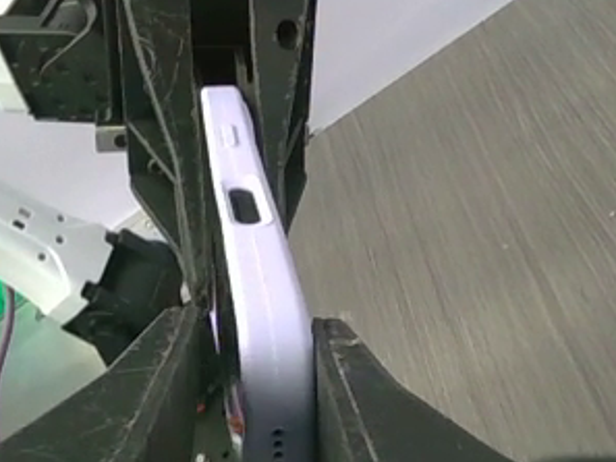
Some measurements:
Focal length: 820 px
Operator: How far are the spot at (440, 27) and the spot at (517, 168) from each other (metres)? A rough figure will do. Digits only.
Robot: 0.27
Operator: Determine whether the spot at (17, 417) or the spot at (517, 168) is closer to the camera.
Robot: spot at (517, 168)
Operator: Estimate the camera's range to the spot at (140, 398). I need it in metres. A rough figure will do. Digits only.
Robot: 0.10
Operator: Tell me how far into the scene the spot at (90, 460) sits, measured from the camera. I need it in metres. A rough figure will do. Digits only.
Robot: 0.08
Operator: How far is the spot at (90, 460) from the spot at (17, 417) (metres)? A rough figure will do. Digits only.
Robot: 0.82
